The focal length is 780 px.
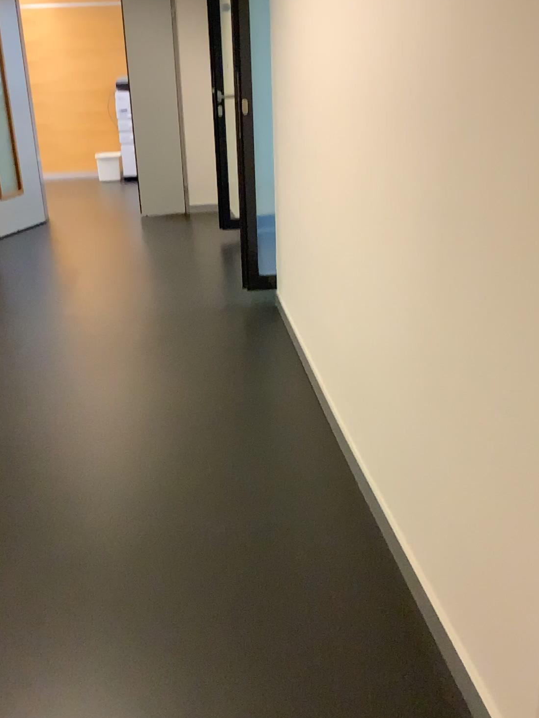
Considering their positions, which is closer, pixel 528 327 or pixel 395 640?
pixel 528 327

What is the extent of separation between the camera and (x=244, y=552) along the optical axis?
2203 millimetres

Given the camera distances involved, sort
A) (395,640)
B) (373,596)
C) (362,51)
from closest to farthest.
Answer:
(395,640) → (373,596) → (362,51)

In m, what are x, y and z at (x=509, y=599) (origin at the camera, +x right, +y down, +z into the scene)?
(0.43, 0.43, 1.39)

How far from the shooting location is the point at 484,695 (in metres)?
1.53

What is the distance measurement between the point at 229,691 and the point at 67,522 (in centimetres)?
89

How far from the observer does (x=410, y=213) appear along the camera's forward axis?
73.7 inches

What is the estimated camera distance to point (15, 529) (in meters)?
2.34

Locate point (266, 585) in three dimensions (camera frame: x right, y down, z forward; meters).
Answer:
(-0.01, 0.60, 2.06)

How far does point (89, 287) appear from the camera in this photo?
4.97 metres

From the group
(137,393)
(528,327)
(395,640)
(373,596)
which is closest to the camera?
(528,327)

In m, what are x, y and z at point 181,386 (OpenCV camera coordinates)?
(-0.38, 0.12, 3.36)

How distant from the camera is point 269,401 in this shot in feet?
10.5

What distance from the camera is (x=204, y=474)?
263cm

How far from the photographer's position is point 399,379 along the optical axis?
2.05 metres

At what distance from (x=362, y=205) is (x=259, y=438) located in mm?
984

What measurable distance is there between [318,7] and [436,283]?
4.85 feet

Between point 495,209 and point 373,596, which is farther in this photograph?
point 373,596

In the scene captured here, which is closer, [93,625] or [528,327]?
[528,327]

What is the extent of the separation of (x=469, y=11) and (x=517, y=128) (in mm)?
302

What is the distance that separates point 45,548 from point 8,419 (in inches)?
38.3

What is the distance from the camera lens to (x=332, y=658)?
178 cm

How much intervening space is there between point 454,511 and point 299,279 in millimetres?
1955
